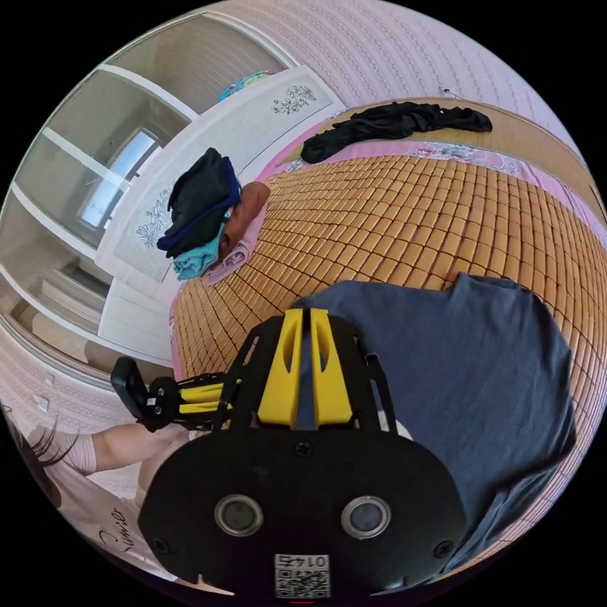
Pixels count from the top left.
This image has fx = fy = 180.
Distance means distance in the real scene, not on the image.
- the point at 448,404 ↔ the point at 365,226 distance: 29.2 cm.
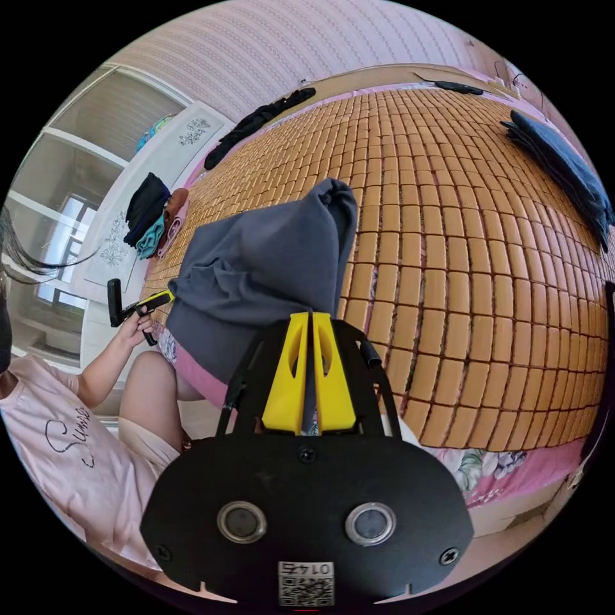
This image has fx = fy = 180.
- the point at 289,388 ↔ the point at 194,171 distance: 172.6 cm.
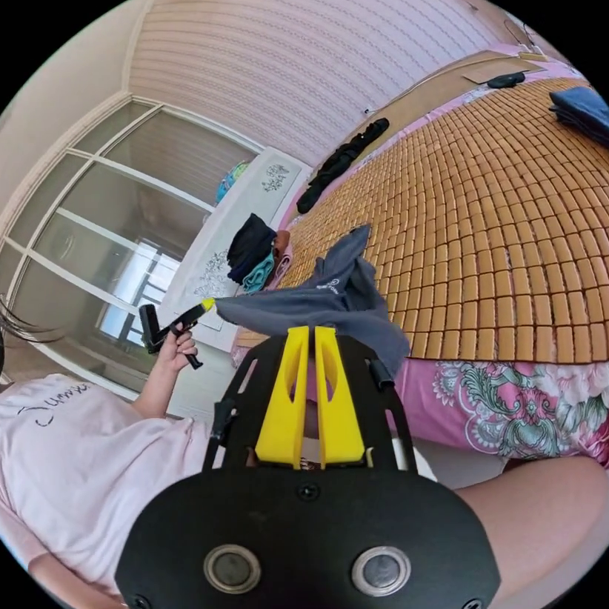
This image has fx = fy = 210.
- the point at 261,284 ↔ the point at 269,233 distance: 25.7 cm.
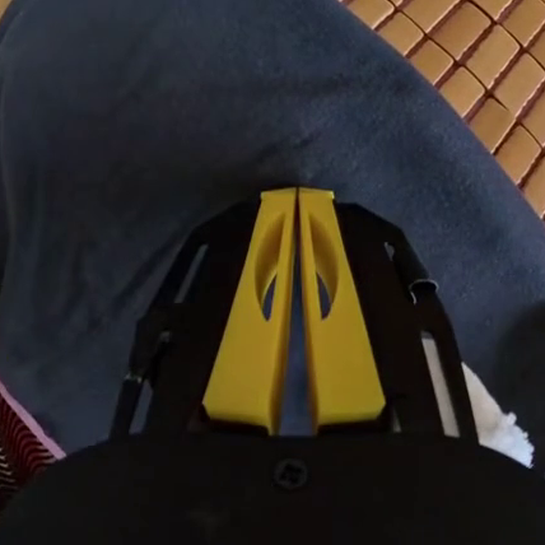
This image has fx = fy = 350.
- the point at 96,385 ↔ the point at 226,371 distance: 18.8 cm.
